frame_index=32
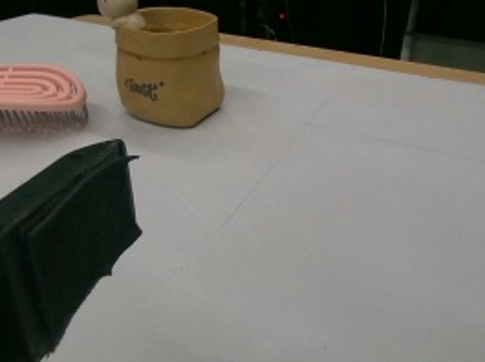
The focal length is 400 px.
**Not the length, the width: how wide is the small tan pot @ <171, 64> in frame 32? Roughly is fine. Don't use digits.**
three inches

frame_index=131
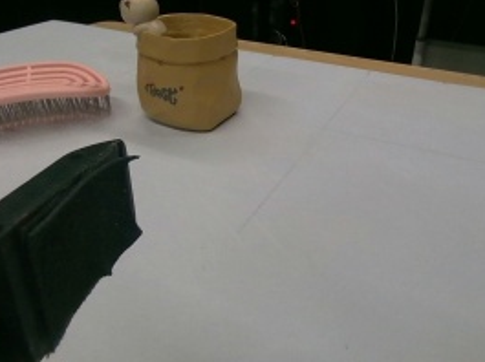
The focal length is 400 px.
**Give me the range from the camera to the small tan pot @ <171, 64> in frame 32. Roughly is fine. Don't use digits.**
eleven inches

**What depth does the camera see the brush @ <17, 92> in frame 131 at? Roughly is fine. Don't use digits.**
twelve inches

